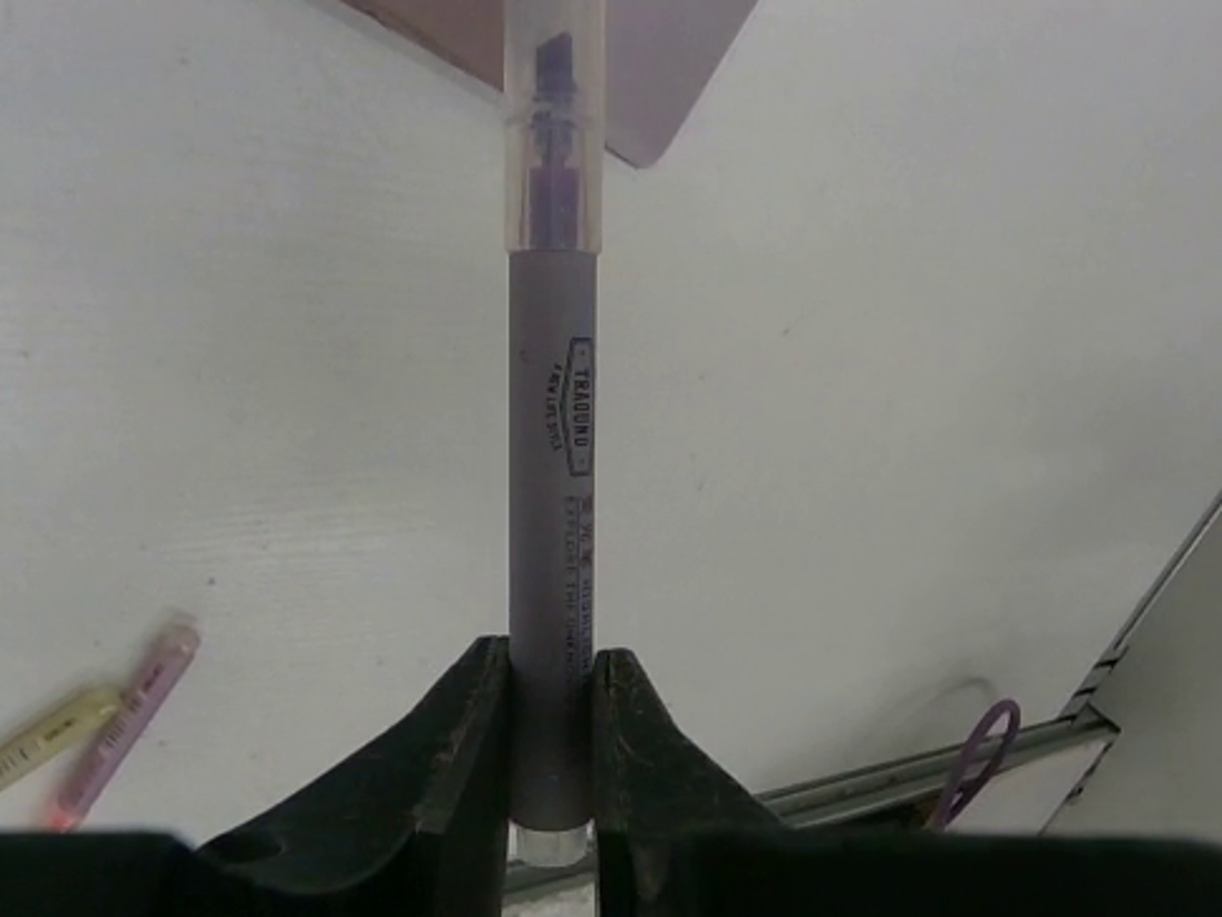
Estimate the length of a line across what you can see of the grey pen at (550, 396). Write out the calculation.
Actual size ≈ 1.0 cm
Endpoints: (510, 396), (593, 396)
Size in the image = 593 - 510 = 83 px
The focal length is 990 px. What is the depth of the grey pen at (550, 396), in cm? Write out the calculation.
Depth = focal length * actual size / size in the image = 990 * 1.0 / 83 = 11.9 cm
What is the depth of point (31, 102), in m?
0.214
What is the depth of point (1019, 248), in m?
0.386
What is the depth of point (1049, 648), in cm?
64.0
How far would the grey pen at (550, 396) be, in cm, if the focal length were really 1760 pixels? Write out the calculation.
Depth = focal length * actual size / size in the image = 1760 * 1.0 / 83 = 21.2 cm
